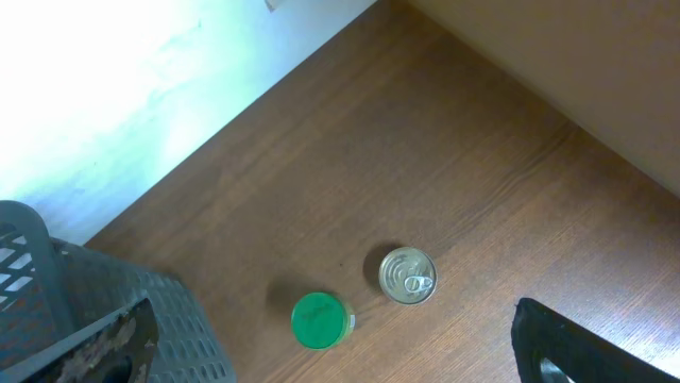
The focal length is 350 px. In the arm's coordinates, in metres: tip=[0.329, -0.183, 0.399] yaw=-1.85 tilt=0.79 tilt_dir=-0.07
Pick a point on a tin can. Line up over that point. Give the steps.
Tin can: pixel (407, 275)
Going straight down, the gripper lands at: (398, 312)
Gap right in the image ≈ 0.015 m
Gap up in the image ≈ 0.048 m
Image right, in the arm's axes = (cos(yaw), sin(yaw)) = (cos(-1.85), sin(-1.85)) = (-0.276, -0.961)
Image up, in the arm's axes = (-sin(yaw), cos(yaw)) = (0.961, -0.276)
Move = gap right · image right + gap up · image up = 0.015 · (-0.276, -0.961) + 0.048 · (0.961, -0.276) = (0.042, -0.028) m
Target = tip + move = (0.329, -0.183) + (0.042, -0.028) = (0.371, -0.211) m
Length of the move = √(0.042² + (-0.028)²) = 0.050 m
Lined up before moving (within 0.02 m)? 0.050 ≥ 0.02, so no
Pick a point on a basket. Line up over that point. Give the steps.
Basket: pixel (67, 283)
Going straight down, the gripper lands at: (398, 312)
Gap right in the image ≈ -0.272 m
Gap up in the image ≈ 0.022 m
Image right, in the arm's axes = (cos(yaw), sin(yaw)) = (cos(-1.85), sin(-1.85)) = (-0.276, -0.961)
Image up, in the arm's axes = (-sin(yaw), cos(yaw)) = (0.961, -0.276)
Move = gap right · image right + gap up · image up = -0.272 · (-0.276, -0.961) + 0.022 · (0.961, -0.276) = (0.096, 0.255) m
Target = tip + move = (0.329, -0.183) + (0.096, 0.255) = (0.425, 0.072) m
Length of the move = √(0.096² + 0.255²) = 0.272 m
Lined up before moving (within 0.02 m)? 0.272 ≥ 0.02, so no
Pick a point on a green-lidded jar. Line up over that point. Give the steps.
Green-lidded jar: pixel (322, 320)
Going straight down, the gripper lands at: (398, 312)
Gap right in the image ≈ -0.088 m
Gap up in the image ≈ -0.009 m
Image right, in the arm's axes = (cos(yaw), sin(yaw)) = (cos(-1.85), sin(-1.85)) = (-0.276, -0.961)
Image up, in the arm's axes = (-sin(yaw), cos(yaw)) = (0.961, -0.276)
Move = gap right · image right + gap up · image up = -0.088 · (-0.276, -0.961) + (-0.009) · (0.961, -0.276) = (0.016, 0.087) m
Target = tip + move = (0.329, -0.183) + (0.016, 0.087) = (0.345, -0.096) m
Length of the move = √(0.016² + 0.087²) = 0.088 m
Lined up before moving (within 0.02 m)? 0.088 ≥ 0.02, so no
